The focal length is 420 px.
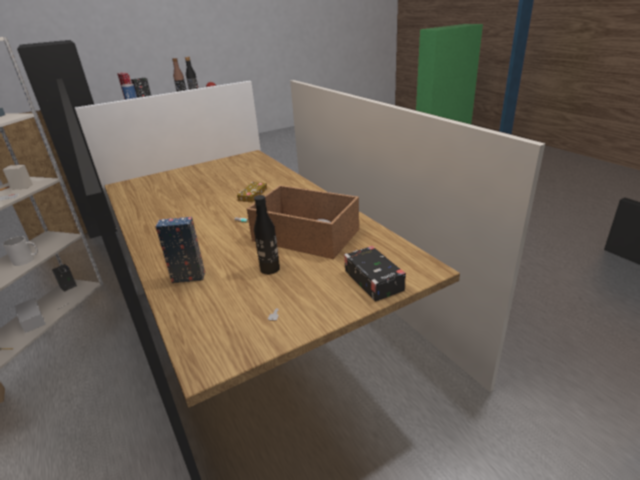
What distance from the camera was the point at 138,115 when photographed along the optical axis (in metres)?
1.89

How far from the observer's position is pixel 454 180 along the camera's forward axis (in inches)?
55.18

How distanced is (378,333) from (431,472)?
0.64m

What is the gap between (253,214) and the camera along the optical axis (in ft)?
4.37

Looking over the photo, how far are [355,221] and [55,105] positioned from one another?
2075 mm

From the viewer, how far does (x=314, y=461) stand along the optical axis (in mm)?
1377

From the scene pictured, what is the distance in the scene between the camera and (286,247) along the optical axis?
1.33m

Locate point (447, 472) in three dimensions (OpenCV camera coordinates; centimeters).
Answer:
(39.8, 72.6, 131.9)

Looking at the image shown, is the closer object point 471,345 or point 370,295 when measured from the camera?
point 370,295

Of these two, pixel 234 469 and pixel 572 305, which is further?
pixel 572 305

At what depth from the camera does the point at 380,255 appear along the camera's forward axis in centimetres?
116.3

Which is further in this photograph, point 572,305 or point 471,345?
point 572,305

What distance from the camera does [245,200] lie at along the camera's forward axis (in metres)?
1.67

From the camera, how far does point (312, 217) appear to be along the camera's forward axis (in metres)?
1.48

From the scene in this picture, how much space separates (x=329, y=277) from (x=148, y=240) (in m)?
0.67

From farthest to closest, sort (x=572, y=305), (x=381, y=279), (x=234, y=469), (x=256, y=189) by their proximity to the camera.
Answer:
1. (x=572, y=305)
2. (x=256, y=189)
3. (x=234, y=469)
4. (x=381, y=279)

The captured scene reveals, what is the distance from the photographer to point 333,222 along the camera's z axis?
1.22 m

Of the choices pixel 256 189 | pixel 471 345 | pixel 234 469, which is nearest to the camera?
pixel 234 469

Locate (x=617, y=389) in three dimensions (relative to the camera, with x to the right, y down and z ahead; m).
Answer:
(1.088, 0.547, 1.544)

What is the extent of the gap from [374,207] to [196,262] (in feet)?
3.04

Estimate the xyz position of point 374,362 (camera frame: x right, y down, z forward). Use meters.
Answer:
(0.223, 0.501, 1.729)

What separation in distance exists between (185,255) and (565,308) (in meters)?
1.71

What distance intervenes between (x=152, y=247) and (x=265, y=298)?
51.2cm
